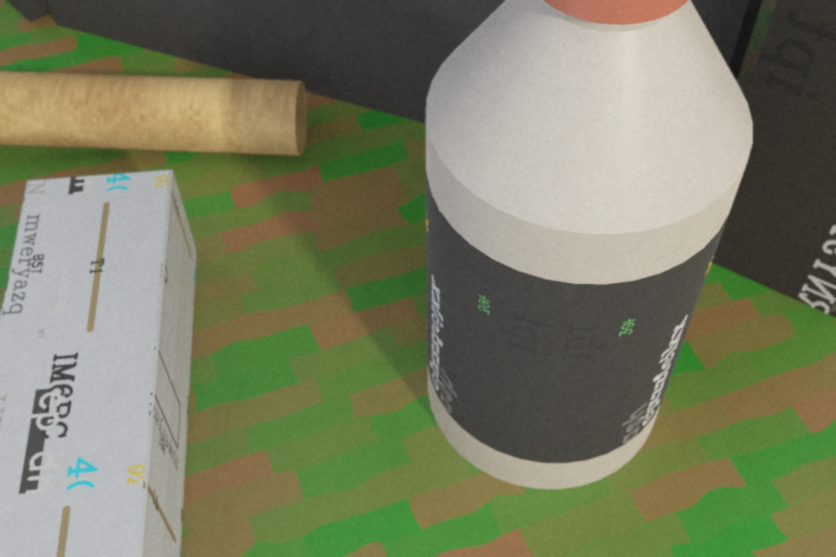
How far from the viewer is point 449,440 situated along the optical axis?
0.273 m

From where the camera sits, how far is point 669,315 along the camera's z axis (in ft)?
0.695

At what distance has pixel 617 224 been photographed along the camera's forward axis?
18.1cm

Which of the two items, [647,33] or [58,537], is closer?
[647,33]

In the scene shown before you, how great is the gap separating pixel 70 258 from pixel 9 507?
0.236 feet

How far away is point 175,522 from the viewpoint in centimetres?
25.2

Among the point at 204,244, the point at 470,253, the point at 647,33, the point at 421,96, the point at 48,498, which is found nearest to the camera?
the point at 647,33

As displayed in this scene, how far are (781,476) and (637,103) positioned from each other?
0.138 meters

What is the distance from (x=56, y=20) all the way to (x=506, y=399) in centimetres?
25.7

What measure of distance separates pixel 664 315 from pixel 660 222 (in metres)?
0.034

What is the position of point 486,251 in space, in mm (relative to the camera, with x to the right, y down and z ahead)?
(14, -5, 198)

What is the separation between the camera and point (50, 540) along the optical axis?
0.217 metres

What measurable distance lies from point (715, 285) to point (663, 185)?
5.36 inches

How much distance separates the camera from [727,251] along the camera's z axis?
304 mm

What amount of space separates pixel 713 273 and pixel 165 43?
21.5 centimetres

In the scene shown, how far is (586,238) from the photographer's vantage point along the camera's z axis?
0.600ft

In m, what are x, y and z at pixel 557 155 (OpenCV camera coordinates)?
(0.025, -0.022, 0.178)

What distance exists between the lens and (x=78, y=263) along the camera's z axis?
26.5cm

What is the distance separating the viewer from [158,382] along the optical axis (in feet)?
0.807

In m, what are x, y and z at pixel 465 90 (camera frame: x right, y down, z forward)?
(0.009, -0.036, 0.190)

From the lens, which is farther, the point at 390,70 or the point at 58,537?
the point at 390,70

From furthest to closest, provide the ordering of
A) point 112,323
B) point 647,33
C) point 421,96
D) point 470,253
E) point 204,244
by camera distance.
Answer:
point 421,96
point 204,244
point 112,323
point 470,253
point 647,33
